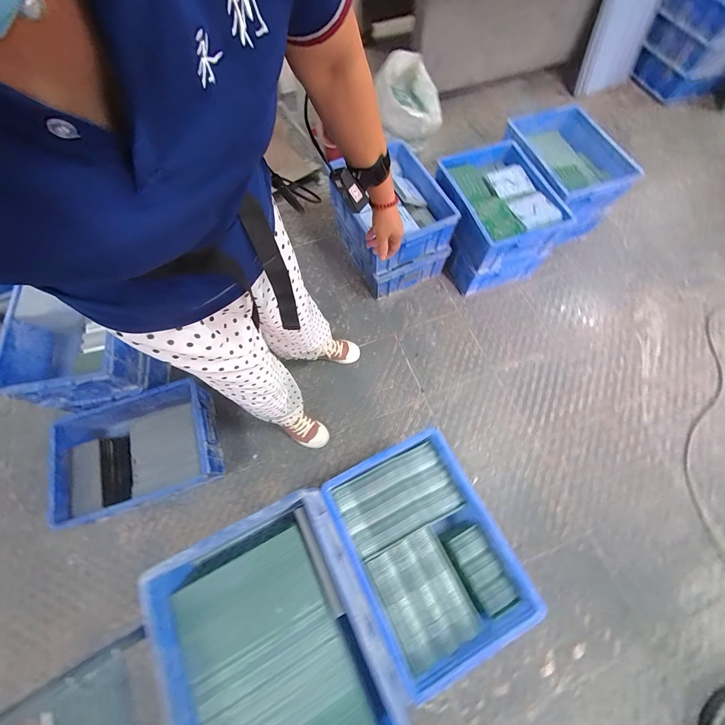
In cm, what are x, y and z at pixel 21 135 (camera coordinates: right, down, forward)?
(-17.4, -11.6, 15.6)

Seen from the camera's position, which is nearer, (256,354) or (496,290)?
(256,354)

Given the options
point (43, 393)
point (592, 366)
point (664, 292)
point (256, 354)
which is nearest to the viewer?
point (256, 354)

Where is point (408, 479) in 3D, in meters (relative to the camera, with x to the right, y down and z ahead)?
(0.125, 0.317, 0.830)

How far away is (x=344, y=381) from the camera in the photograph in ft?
3.980

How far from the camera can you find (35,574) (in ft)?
3.299

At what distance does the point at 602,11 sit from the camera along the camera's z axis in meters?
1.586

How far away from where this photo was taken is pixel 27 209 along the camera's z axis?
0.168m

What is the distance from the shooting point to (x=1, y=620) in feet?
3.046

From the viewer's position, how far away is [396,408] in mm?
1170

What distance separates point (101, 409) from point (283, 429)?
1.979 ft

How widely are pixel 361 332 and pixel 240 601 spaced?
937mm

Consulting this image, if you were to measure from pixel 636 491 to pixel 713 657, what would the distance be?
450mm

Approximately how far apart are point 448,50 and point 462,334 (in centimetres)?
144.7

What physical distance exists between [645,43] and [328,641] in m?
3.009

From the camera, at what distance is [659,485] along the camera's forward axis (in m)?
1.063

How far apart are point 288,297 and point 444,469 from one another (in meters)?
0.621

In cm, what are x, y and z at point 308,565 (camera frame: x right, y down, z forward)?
(-10.9, 40.9, 61.7)

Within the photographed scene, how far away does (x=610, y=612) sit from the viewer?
0.936 m

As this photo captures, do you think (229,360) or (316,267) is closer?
(229,360)

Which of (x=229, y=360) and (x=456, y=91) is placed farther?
(x=456, y=91)

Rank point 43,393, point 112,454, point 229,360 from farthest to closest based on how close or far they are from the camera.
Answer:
point 112,454 → point 43,393 → point 229,360

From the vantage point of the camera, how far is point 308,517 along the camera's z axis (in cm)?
61.0
